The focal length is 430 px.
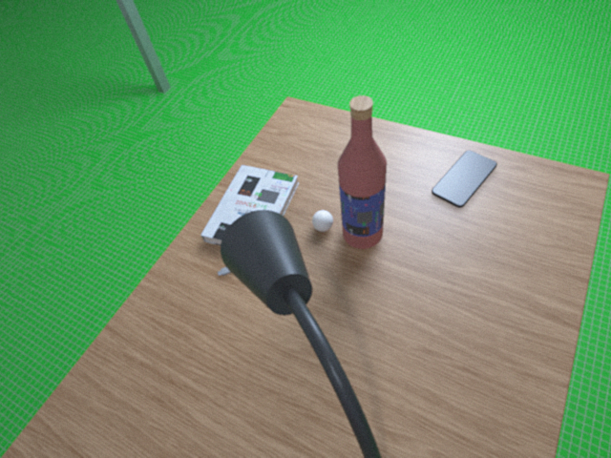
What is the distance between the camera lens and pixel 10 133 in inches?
89.23

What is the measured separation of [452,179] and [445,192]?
0.035 m

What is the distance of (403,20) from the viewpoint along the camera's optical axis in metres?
2.450

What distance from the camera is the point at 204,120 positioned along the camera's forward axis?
2138 mm

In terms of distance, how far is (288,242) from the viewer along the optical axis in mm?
377

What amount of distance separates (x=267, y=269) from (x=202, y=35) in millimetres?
2635

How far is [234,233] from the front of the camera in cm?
39.3

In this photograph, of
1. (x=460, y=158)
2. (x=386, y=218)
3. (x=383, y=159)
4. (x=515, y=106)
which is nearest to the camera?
(x=383, y=159)

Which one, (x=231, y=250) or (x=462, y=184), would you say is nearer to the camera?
(x=231, y=250)

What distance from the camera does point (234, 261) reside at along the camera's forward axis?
385 mm

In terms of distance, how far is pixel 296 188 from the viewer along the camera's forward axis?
0.898 m

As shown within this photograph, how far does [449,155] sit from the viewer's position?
2.965ft

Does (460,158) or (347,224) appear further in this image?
(460,158)

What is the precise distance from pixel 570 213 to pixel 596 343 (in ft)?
2.481

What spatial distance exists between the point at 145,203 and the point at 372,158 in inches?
57.60

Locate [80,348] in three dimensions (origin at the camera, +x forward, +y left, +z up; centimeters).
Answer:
(149.3, 78.7, -41.9)

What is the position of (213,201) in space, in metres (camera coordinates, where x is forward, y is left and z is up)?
(0.903, 0.194, 0.057)
